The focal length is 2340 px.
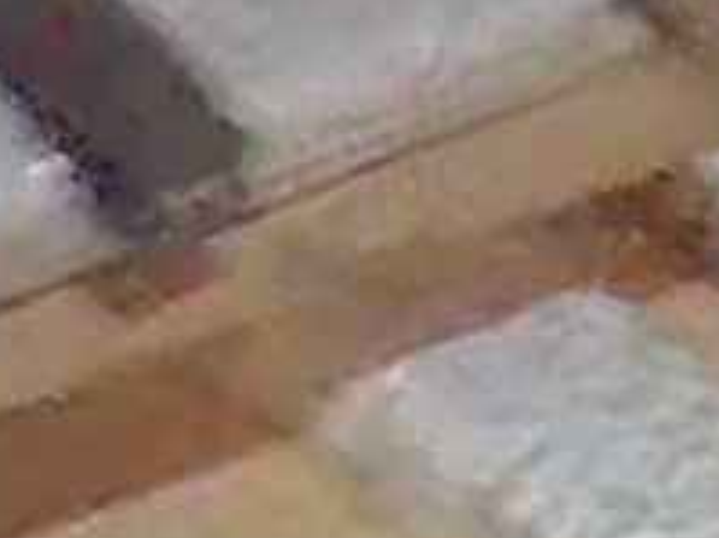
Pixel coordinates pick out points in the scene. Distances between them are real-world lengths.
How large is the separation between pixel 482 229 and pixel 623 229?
0.225 ft

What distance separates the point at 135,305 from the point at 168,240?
1.6 cm

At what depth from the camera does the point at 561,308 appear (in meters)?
0.641

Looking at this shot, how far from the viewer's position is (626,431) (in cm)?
61.8

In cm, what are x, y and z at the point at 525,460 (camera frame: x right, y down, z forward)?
(4.2, 4.9, 61.1)

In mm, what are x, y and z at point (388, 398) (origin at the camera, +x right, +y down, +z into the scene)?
(7, 34, 618)

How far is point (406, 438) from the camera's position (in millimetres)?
609

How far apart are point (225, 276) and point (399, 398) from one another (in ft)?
0.357

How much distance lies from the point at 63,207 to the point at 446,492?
6.23 inches

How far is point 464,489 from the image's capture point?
1.984ft

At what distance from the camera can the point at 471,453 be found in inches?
23.99

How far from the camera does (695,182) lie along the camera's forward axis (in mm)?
672

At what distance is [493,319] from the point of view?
2.079ft

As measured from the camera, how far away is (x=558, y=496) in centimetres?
60.6

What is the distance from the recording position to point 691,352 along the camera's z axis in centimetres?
63.8

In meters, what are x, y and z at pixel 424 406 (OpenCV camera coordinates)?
(0.017, 0.036, 0.615)
